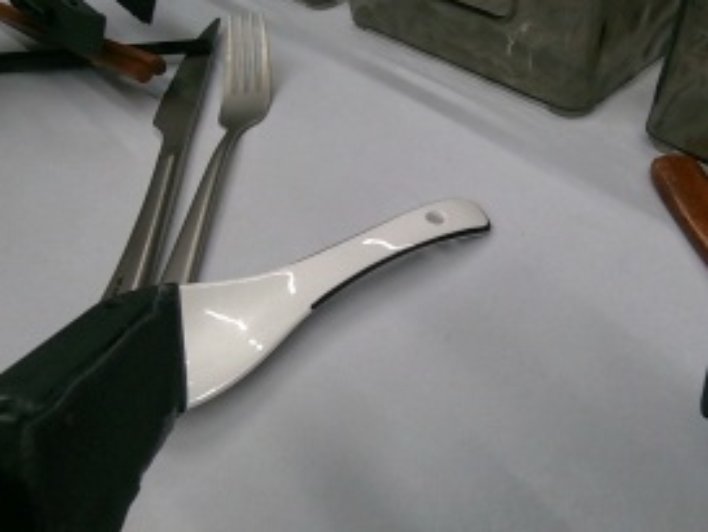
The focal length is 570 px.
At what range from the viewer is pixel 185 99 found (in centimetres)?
27.1

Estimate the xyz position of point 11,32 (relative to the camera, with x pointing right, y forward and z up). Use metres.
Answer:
(-0.215, 0.365, 0.148)

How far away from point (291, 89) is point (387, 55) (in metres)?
0.050

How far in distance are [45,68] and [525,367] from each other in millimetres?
310

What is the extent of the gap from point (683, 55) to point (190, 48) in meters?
0.232

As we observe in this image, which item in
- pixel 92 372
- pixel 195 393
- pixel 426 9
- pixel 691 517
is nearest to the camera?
pixel 92 372

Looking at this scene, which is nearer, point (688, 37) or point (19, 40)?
point (688, 37)

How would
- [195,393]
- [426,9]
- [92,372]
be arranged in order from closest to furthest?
[92,372] < [195,393] < [426,9]

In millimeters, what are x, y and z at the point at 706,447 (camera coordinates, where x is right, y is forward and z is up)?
(85, 130, -44)

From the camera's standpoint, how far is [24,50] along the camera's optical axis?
1.073 ft

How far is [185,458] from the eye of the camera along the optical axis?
6.06 inches

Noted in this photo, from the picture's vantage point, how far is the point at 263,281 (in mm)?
173

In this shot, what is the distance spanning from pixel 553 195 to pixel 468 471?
10.3 cm

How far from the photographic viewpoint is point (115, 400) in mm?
70

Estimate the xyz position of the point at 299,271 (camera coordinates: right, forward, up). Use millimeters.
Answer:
(-16, 173, -2)

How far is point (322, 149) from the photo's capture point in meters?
0.235

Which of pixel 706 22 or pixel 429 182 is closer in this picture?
pixel 706 22

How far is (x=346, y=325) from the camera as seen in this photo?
0.173 meters

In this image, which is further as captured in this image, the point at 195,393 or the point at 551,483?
the point at 195,393

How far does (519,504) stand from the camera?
13.0cm

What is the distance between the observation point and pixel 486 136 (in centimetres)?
22.2

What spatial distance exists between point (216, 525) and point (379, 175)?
0.132m

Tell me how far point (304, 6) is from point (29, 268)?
211mm
